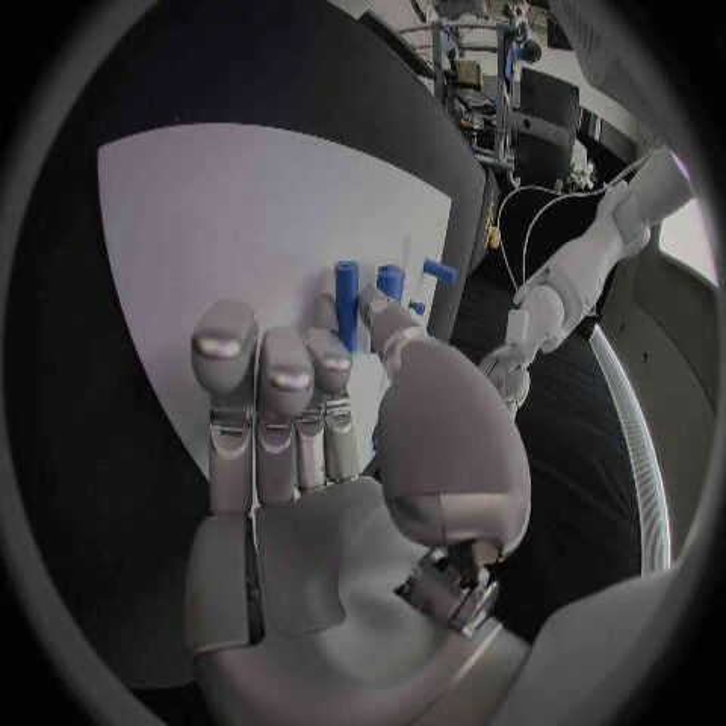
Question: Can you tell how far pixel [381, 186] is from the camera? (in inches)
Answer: About 6 inches.

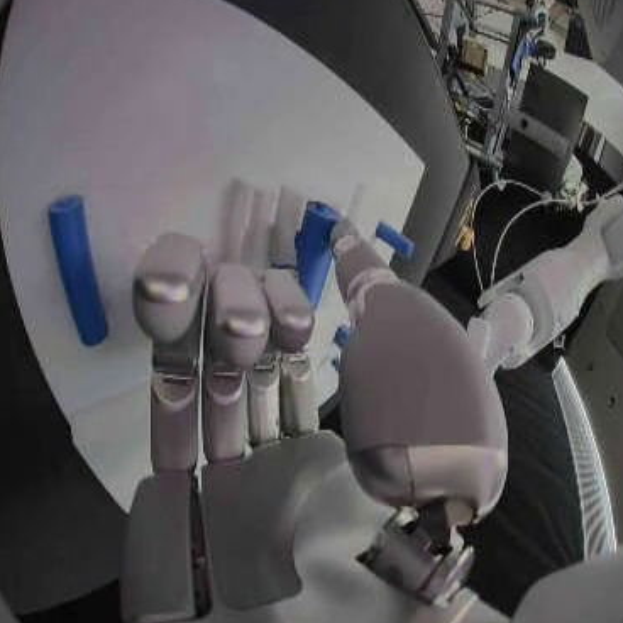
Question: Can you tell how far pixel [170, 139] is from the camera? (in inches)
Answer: About 3 inches.

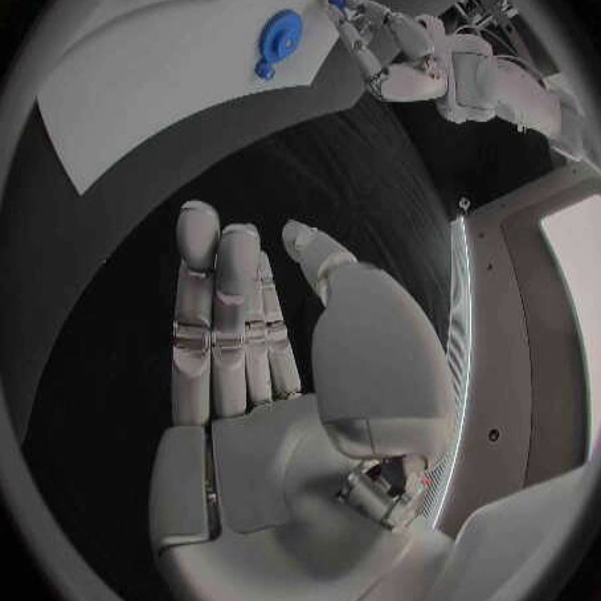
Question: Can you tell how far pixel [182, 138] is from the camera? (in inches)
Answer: About 6 inches.

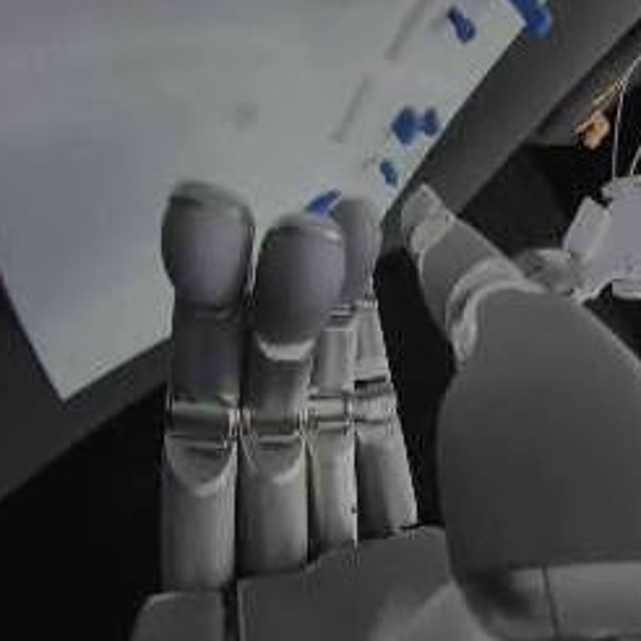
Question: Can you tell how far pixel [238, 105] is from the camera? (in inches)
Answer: About 7 inches.

